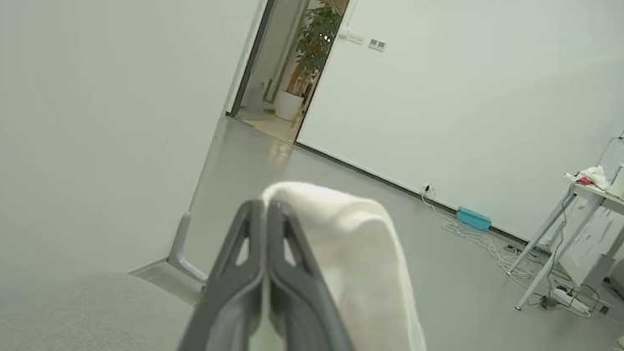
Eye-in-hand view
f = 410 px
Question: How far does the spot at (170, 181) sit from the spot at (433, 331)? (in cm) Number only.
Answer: 123.3

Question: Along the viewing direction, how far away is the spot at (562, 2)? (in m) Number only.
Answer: 3.581

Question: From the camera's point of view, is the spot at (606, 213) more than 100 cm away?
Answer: Yep

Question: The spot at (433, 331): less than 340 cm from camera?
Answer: Yep

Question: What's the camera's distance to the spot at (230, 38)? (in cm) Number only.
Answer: 111.6

